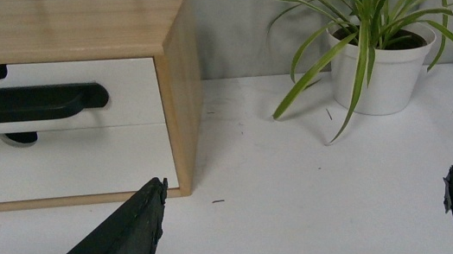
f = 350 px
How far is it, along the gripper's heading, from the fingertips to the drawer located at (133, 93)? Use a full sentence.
The gripper's remaining advance to be level with the drawer located at (133, 93) is 242 mm.
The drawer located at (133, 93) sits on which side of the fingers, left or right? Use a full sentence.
Aligning the TCP with the drawer located at (133, 93) requires a shift to the left.
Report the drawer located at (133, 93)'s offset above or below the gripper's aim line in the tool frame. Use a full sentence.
The up/down move of the end effector in its own frame that lines it up with the drawer located at (133, 93) is 105 mm down.
